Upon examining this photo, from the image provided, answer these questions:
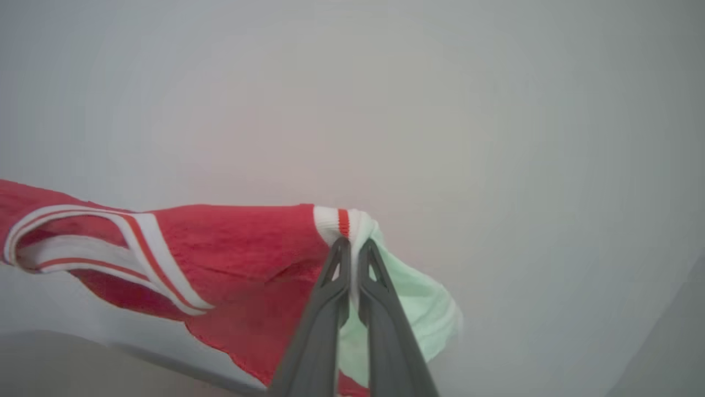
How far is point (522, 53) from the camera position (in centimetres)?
25.1

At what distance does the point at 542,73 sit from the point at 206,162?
1.267 ft

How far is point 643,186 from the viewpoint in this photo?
0.256 meters

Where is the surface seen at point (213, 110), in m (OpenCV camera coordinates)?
(-0.166, -0.108, 0.328)

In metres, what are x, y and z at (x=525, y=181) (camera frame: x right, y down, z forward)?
(0.181, -0.018, 0.279)

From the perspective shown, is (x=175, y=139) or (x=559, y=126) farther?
(x=175, y=139)

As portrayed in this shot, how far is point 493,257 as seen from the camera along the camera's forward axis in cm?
30.2

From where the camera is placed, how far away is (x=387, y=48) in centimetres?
27.3

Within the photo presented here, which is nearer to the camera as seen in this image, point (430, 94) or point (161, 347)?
point (430, 94)

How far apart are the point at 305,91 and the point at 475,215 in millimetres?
231

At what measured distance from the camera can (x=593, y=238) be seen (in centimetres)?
27.6

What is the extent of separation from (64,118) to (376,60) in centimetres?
45.9

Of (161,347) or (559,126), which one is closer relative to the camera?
(559,126)

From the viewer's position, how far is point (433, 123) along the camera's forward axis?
28.3 centimetres

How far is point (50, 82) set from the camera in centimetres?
36.9

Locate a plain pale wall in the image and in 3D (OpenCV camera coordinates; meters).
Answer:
(495, 110), at (0.144, -0.088, 0.268)

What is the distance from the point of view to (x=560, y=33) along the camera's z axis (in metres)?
0.239

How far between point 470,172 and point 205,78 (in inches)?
12.72
